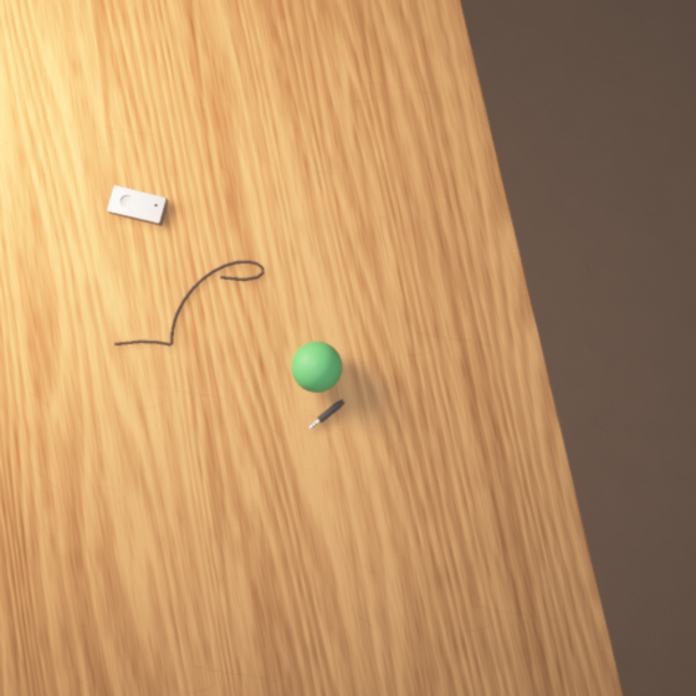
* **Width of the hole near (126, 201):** 0.016 m
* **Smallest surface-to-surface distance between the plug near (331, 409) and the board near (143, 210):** 0.286 m
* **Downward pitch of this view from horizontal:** 83°
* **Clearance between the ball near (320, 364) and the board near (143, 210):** 0.219 m
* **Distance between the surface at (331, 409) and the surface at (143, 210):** 0.314 m
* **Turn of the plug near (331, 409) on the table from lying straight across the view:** 38°
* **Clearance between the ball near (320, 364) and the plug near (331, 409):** 0.021 m
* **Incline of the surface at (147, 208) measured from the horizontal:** 0°
